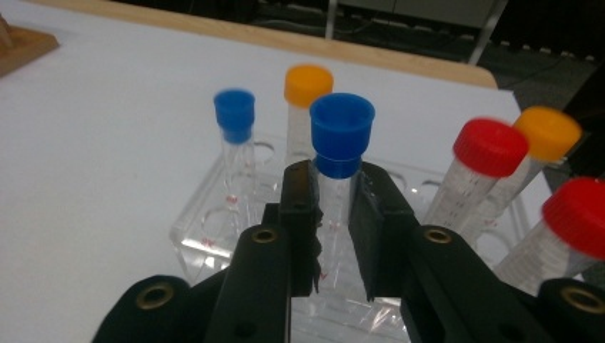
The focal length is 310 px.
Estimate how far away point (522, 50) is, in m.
1.832
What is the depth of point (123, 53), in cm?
37.2
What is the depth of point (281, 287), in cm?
5.6
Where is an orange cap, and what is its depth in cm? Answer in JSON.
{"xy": [310, 80], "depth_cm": 13.0}
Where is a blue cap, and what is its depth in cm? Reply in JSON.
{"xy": [234, 100], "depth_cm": 12.3}
